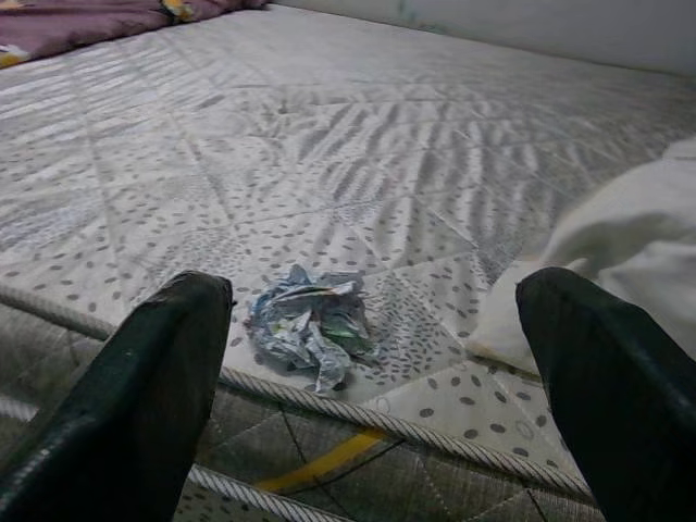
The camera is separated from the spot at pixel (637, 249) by 0.271 m.
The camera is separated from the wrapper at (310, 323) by 0.260 m.
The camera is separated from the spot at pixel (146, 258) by 0.332 m.
